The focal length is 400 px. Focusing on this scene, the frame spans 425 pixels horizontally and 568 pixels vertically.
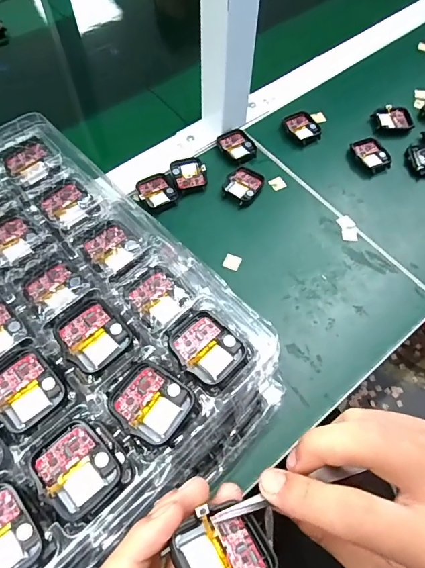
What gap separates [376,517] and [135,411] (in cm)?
13.0

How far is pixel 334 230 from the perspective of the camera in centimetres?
42.3

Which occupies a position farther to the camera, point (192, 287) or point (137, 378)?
point (192, 287)

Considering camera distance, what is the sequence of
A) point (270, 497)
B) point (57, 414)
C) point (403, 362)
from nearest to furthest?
point (270, 497), point (57, 414), point (403, 362)

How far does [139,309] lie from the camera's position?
0.274 metres

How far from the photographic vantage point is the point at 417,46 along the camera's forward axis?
56.5 centimetres

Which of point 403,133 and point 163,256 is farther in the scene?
point 403,133

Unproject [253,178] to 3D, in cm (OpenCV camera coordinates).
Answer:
(4.5, -11.7, 44.0)

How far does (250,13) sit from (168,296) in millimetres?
285

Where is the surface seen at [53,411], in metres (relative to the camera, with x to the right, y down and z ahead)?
(-0.093, 0.075, 0.232)

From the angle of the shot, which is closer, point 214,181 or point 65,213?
point 65,213

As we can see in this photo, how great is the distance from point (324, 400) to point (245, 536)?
18.0cm

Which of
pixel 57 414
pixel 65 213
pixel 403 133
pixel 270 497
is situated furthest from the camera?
pixel 403 133

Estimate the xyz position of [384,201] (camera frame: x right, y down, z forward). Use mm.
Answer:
(195, -93, 449)

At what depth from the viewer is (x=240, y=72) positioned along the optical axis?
419 mm

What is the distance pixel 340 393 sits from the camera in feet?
1.135

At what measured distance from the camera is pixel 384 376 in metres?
1.095

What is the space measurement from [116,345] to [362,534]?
0.163m

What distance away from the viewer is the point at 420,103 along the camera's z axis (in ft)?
1.665

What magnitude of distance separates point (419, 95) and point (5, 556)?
0.629 meters

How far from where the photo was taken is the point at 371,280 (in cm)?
39.7

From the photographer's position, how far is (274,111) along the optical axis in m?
0.496

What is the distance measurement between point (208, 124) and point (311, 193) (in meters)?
0.149
